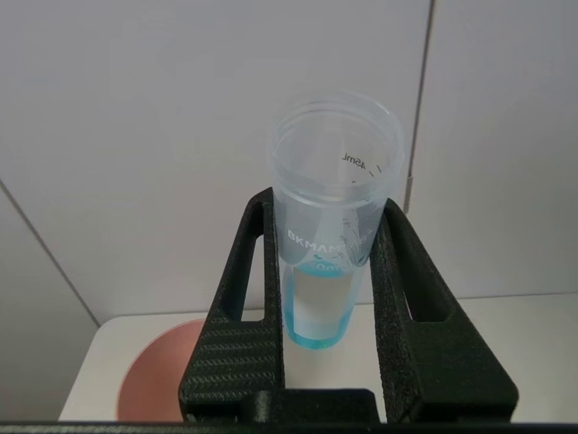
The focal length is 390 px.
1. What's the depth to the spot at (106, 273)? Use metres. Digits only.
0.470
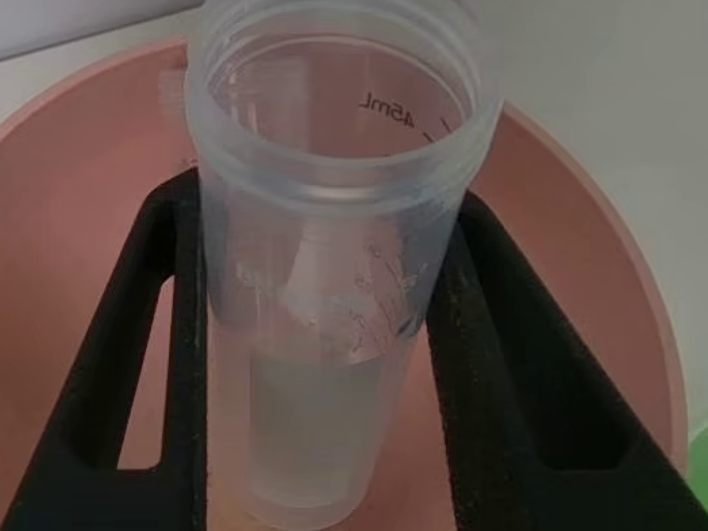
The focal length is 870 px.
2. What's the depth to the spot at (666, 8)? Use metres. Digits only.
0.320
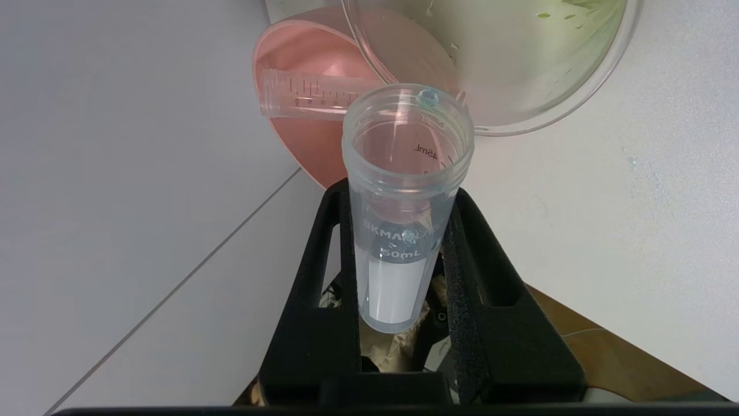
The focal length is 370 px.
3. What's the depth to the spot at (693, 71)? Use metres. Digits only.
0.168
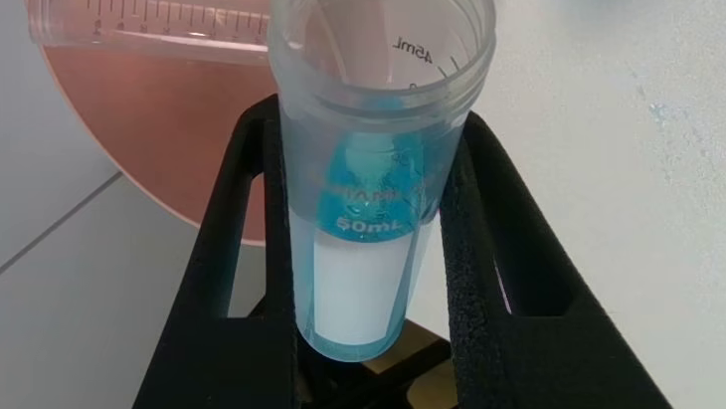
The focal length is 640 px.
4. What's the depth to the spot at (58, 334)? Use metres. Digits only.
0.450
